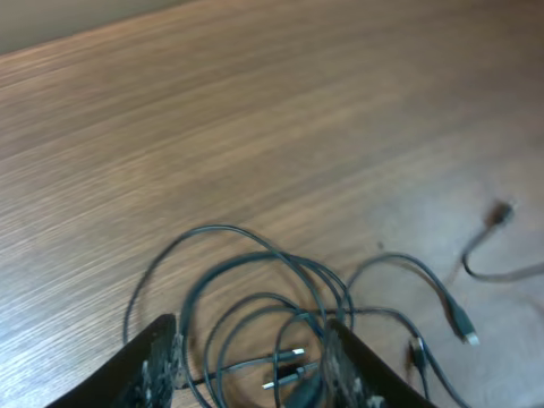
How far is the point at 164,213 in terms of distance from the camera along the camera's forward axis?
0.31m

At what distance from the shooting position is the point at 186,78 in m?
0.35

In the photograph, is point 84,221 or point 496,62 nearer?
point 84,221

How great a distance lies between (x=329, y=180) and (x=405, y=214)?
0.08 m

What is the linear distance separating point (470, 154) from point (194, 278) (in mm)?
298

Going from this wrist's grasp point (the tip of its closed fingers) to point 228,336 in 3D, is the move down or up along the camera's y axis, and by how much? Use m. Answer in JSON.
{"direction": "down", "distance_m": 0.072}

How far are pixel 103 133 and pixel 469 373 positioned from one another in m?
0.38

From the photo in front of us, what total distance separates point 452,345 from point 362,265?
103 mm

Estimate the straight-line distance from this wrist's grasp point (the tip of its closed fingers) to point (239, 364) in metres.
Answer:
0.21

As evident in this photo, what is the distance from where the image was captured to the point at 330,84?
1.225 feet

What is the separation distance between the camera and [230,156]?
334 millimetres

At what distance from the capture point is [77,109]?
32.0 centimetres

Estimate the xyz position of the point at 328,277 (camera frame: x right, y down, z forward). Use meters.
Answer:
(0.048, 0.063, 0.320)

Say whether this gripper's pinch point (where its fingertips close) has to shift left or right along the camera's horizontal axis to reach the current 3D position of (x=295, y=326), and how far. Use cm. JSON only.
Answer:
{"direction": "right", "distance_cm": 2.4}

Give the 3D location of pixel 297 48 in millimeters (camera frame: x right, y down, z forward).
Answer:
(26, -160, 378)

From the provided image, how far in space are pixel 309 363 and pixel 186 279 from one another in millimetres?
121

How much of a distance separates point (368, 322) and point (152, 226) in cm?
20.1

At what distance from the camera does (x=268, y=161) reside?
0.34 metres

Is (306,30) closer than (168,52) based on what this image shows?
No

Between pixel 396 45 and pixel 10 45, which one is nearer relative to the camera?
pixel 10 45

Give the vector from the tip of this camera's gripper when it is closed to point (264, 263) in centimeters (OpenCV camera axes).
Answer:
(-0.1, 1.7, 21.8)

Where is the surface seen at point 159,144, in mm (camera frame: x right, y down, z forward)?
(-101, -53, 325)

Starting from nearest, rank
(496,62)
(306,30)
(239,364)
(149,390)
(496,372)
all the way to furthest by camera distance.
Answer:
(149,390)
(239,364)
(496,372)
(306,30)
(496,62)

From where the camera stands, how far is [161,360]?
78mm

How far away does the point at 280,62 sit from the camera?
14.55 inches

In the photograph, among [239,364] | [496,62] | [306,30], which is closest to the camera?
[239,364]

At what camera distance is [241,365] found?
0.942ft
